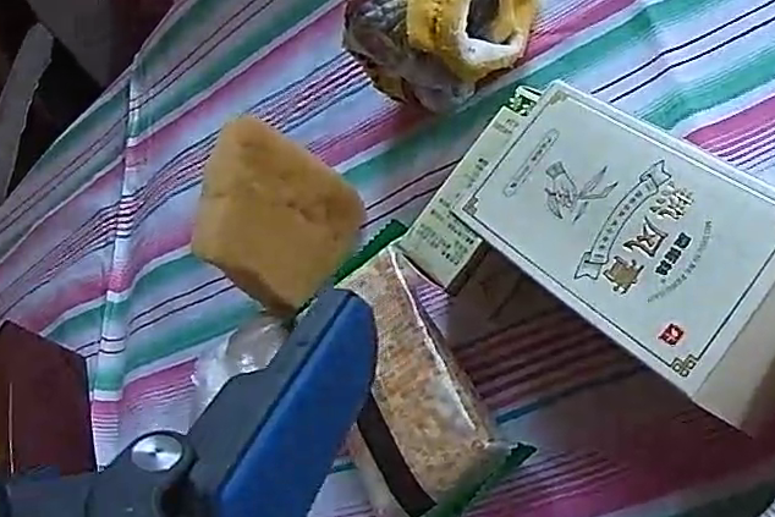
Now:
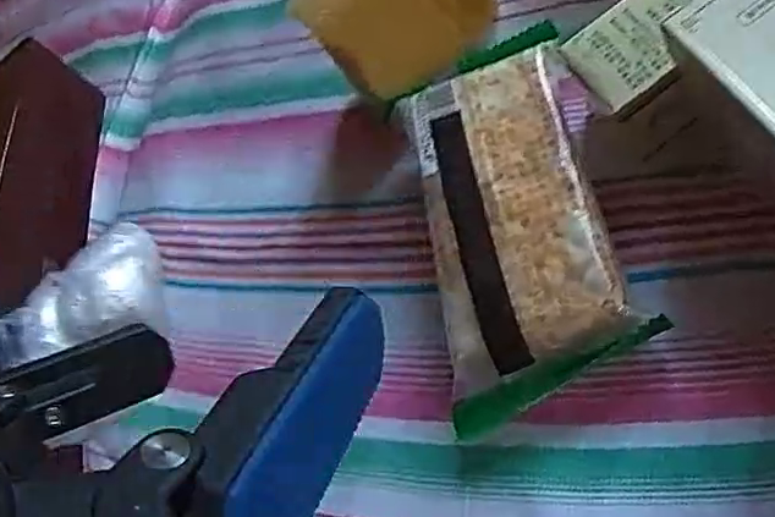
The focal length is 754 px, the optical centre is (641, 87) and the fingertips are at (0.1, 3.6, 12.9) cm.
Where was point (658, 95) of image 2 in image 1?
[479, 266]
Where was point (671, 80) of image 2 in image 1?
[484, 251]
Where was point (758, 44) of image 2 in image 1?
[522, 209]
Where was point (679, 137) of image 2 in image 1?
[514, 293]
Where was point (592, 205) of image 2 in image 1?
[453, 367]
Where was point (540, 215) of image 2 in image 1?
[411, 385]
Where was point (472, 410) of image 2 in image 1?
out of view
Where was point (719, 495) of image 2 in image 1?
out of view
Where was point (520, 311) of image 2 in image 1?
[413, 466]
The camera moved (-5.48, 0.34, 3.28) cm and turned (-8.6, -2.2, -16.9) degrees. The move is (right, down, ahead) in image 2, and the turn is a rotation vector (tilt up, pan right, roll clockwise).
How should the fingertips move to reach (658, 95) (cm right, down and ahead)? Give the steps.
In image 1: (479, 266)
Lens distortion: small
Without the rotation = (479, 266) rotated by (8.6, 2.2, 16.9) degrees = (484, 102)
Parallax in x = 484 - 658 = -174 px
Pixels from centre = 484 - 641 = -157 px
Depth = (focal length * move right - pixels from centre * move ahead) / parallax = (754 * (-5.48) - (-157) * 3.28) / (-174) = (-4131.92 - (-514.96)) / (-174) = -3616.96 / (-174) = 20.8 cm
Right of the camera = (x - centre x) * depth / focal length = (658 - 641) * 20.8 / 754 = 0.5 cm
Down from the camera = (y - centre y) * depth / focal length = (95 - 87) * 20.8 / 754 = 0.2 cm
Offset = (right, down, depth) - fingertips = (0.5, 0.2, 20.8) - (0.1, 3.6, 12.9) = (0.4, -3.4, 7.9) cm
Between the fingers? no
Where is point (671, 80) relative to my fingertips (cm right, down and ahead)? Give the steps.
In image 1: (484, 251)
Lens distortion: small
Without the rotation = (484, 251) rotated by (8.6, 2.2, 16.9) degrees = (492, 89)
Parallax in x = 492 - 671 = -179 px
Pixels from centre = 492 - 641 = -149 px
Depth = (focal length * move right - pixels from centre * move ahead) / parallax = (754 * (-5.48) - (-149) * 3.28) / (-179) = (-4131.92 - (-488.72)) / (-179) = -3643.2 / (-179) = 20.4 cm
Right of the camera = (x - centre x) * depth / focal length = (671 - 641) * 20.4 / 754 = 0.8 cm
Down from the camera = (y - centre y) * depth / focal length = (80 - 87) * 20.4 / 754 = -0.2 cm
Offset = (right, down, depth) - fingertips = (0.8, -0.2, 20.4) - (0.1, 3.6, 12.9) = (0.7, -3.8, 7.5) cm
Between the fingers? no
